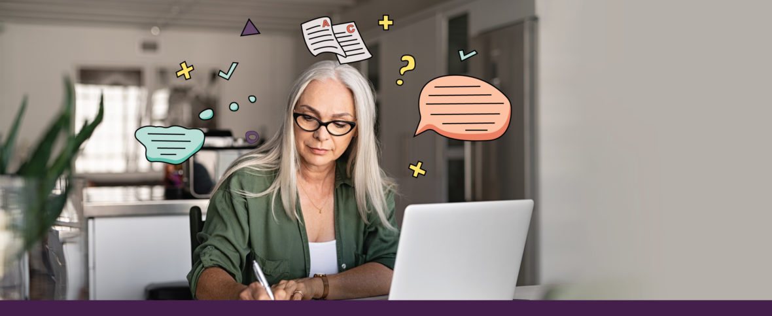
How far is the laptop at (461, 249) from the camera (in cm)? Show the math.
Endpoints: (397, 247), (524, 247)
Real span ≈ 23.6 cm
Span in pixels = 524 - 397 = 127 px
Focal length ≈ 700 px
Distance from the camera = focal length × real span / span in pixels = 700 × 23.6 / 127 = 130.1 cm
